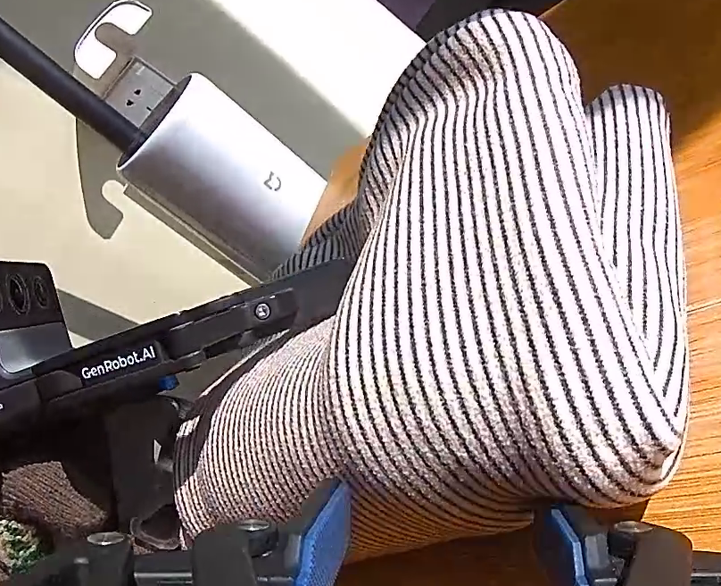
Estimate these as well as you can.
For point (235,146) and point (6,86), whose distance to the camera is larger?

Point (6,86).

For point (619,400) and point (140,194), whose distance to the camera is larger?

Point (140,194).

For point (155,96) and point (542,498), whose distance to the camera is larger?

Point (155,96).

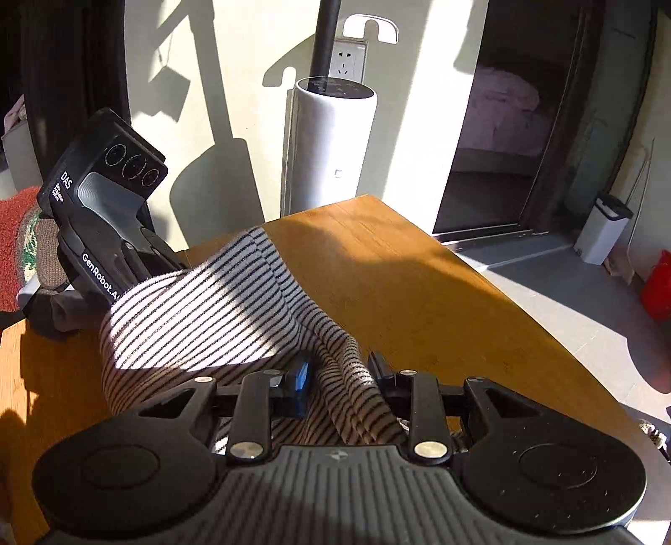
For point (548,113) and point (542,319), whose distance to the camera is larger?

Point (548,113).

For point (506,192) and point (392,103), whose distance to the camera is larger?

Point (506,192).

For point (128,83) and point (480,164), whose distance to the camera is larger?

Point (480,164).

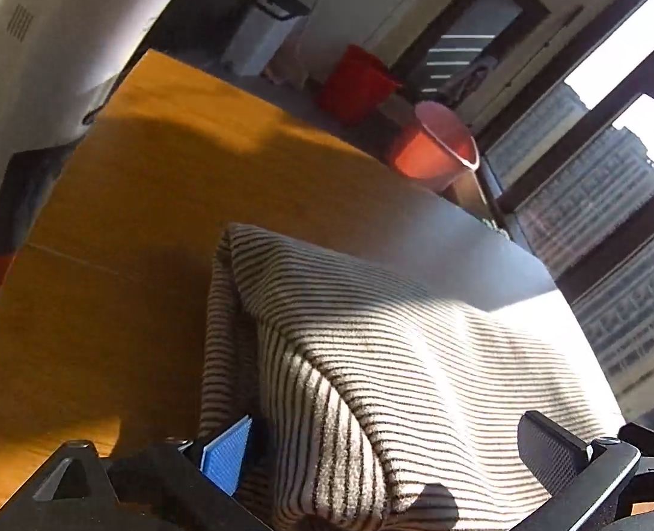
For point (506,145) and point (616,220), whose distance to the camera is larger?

Point (506,145).

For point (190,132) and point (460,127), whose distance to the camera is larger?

Point (460,127).

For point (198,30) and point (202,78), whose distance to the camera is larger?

Point (198,30).

